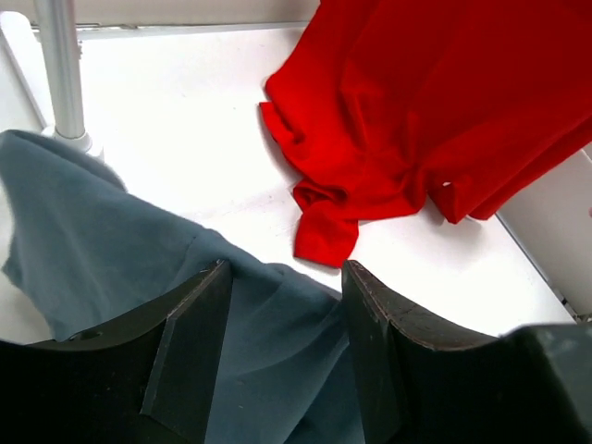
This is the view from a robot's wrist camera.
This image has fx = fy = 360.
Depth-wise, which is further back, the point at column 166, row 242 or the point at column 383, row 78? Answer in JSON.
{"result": "point at column 383, row 78"}
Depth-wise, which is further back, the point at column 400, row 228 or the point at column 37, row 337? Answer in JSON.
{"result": "point at column 400, row 228"}
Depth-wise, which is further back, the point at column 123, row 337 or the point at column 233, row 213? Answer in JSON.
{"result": "point at column 233, row 213"}
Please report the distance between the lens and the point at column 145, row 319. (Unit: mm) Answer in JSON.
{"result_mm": 85}
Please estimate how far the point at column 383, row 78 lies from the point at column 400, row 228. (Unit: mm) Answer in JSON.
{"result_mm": 244}
